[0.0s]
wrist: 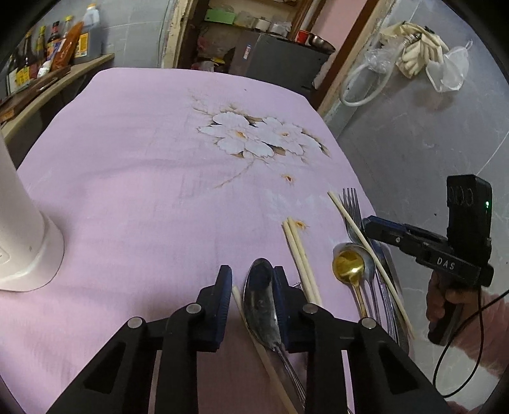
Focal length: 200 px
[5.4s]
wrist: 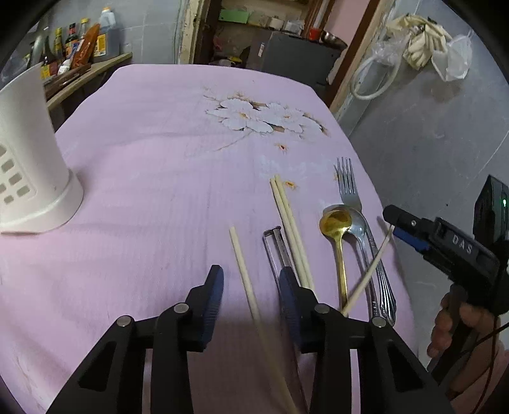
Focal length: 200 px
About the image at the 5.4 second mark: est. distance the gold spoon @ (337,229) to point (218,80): 34.5 cm.
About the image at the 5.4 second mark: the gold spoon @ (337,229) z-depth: 15.4 cm.
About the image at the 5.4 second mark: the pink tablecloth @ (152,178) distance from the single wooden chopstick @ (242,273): 11.0 cm.
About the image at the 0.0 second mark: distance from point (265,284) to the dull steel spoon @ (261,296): 0.9 cm.
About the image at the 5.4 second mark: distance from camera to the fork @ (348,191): 19.6 cm.
